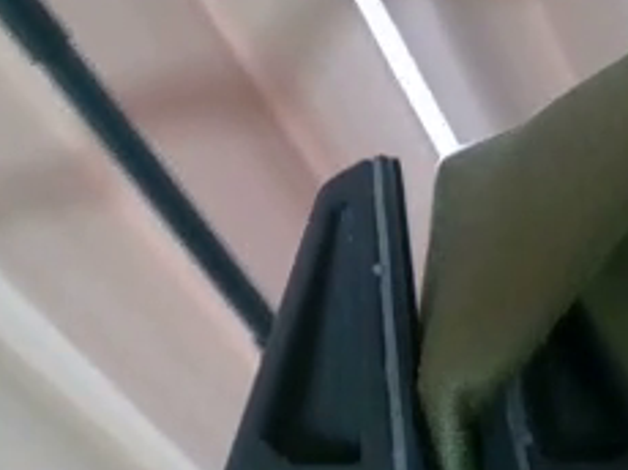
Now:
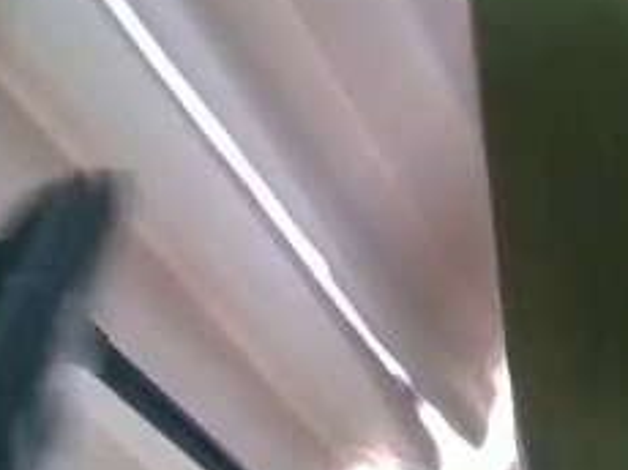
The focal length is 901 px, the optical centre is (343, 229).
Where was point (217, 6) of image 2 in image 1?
[508, 95]
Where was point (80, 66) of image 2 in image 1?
[369, 136]
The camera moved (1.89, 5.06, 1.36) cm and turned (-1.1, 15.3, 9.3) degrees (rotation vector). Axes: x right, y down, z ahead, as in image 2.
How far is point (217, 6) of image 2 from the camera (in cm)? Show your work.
Same point in image 1: (508, 95)
Lens distortion: small
Without the rotation = (508, 95) rotated by (1.1, -15.3, -9.3) degrees = (242, 73)
Disparity in y = 73 − 6 = 67 px
Pixels from centre = 73 − 229 = -156 px
Depth = (focal length × move down − pixels from centre × move ahead) ÷ disparity = (901 × 5.06 − (-156) × 1.36) ÷ 67 = (4559.06 − (-212.16)) ÷ 67 = 4771.22 ÷ 67 = 71.2 cm
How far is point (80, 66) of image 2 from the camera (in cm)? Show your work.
Same point in image 1: (369, 136)
Lens distortion: small
Without the rotation = (369, 136) rotated by (1.1, -15.3, -9.3) degrees = (107, 132)
Disparity in y = 132 − 66 = 66 px
Pixels from centre = 132 − 229 = -97 px
Depth = (focal length × move down − pixels from centre × move ahead) ÷ disparity = (901 × 5.06 − (-97) × 1.36) ÷ 66 = (4559.06 − (-131.92)) ÷ 66 = 4690.98 ÷ 66 = 71.1 cm
